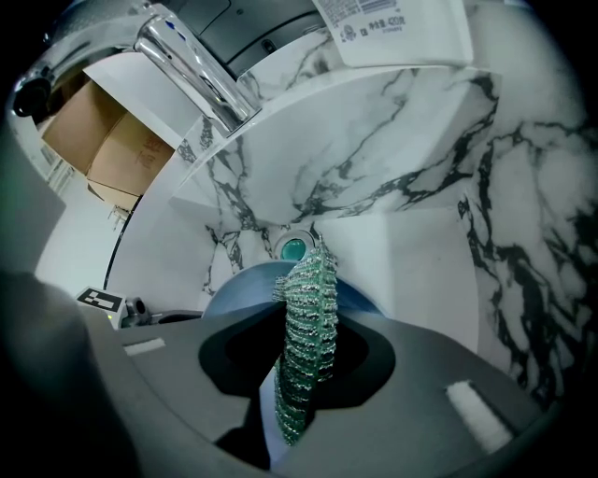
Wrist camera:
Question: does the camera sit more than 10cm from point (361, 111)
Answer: No.

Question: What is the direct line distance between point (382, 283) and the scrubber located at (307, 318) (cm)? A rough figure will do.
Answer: 8cm.

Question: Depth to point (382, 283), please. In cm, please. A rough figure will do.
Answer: 12cm.

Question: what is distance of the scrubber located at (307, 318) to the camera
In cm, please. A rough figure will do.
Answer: 7cm.

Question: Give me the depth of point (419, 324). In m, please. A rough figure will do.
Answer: 0.08m.

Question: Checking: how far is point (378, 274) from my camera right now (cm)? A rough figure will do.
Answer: 12cm.

